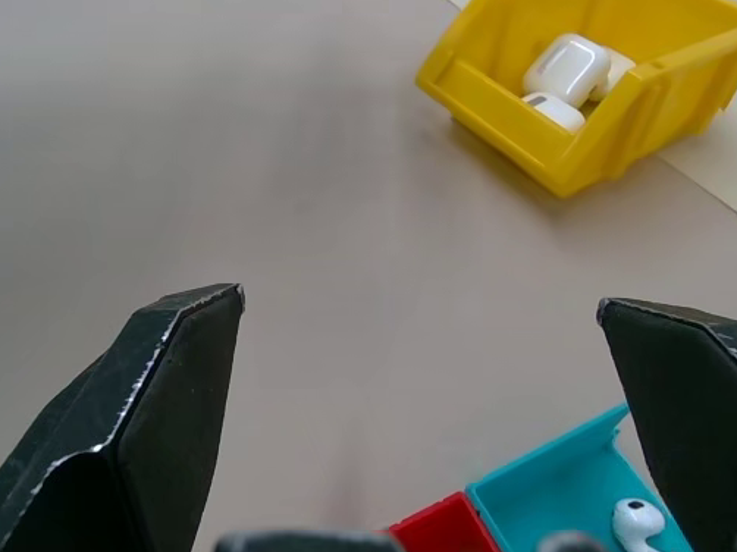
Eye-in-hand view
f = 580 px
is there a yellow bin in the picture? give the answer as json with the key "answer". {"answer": "yes"}
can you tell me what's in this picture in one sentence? two dark gripper fingers hover over a pale grey surface with a yellow bin holding white glossy items, a blue tray with a white earbud in it, and part of a red tray.
If I'm looking through this camera, how far away is the spot at pixel <326, 118>? 14.1 inches
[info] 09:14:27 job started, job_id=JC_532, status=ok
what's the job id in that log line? the job id is JC_532.
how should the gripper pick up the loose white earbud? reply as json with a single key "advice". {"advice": "grip it gently by the sides and don't squeeze hard, since it's small, smooth and could slip or get damaged"}
